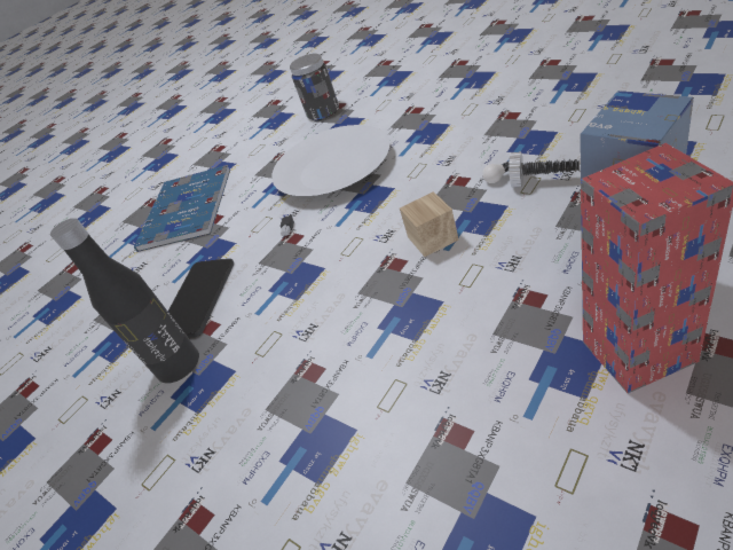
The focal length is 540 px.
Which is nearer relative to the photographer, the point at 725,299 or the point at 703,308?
the point at 703,308

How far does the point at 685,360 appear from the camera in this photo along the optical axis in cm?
49.8

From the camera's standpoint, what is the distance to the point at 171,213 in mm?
968

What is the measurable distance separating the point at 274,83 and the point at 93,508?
103.6 centimetres

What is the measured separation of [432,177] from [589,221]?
430 millimetres

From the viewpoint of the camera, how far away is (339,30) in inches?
57.88

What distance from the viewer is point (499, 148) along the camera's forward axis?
852 mm

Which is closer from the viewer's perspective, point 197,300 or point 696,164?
point 696,164

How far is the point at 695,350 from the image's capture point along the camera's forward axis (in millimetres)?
492

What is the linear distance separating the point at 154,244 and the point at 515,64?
74.8 centimetres

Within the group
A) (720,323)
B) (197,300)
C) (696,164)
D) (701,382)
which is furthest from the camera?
(197,300)

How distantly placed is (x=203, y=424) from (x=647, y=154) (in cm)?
52.1

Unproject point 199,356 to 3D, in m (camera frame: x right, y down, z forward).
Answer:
(-0.215, 0.106, 0.699)

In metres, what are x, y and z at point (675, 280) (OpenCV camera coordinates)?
(0.239, 0.004, 0.419)

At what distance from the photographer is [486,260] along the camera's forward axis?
0.681 meters

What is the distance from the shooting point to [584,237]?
1.500 ft

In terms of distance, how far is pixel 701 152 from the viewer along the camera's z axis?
0.715 m
